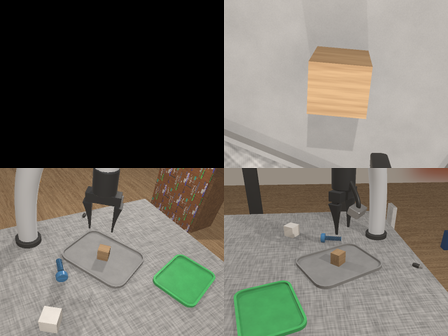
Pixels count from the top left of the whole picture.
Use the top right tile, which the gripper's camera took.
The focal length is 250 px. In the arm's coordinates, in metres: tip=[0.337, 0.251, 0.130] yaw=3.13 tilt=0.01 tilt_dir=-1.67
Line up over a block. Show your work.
Block: at (339, 82)
Where the gripper would land: (316, 65)
Offset right in the image ≈ 0.020 m
Offset up in the image ≈ 0.002 m
Image right, in the arm's axes = (cos(yaw), sin(yaw)) = (cos(3.13), sin(3.13)) = (-1.000, 0.012)
Image up, in the arm's axes = (-sin(yaw), cos(yaw)) = (-0.012, -1.000)
Move = offset right × image right + offset up × image up = 0.020 × (-1.000, 0.012) + 0.002 × (-0.012, -1.000) = (-0.020, -0.002) m
New position = tip + move = (0.337, 0.251) + (-0.020, -0.002) = (0.317, 0.249) m
Length of the move = √((-0.020)² + (-0.002)²) = 0.02010 m
Lined up before moving (within 0.02 m)? 0.02010 ≥ 0.02, so no
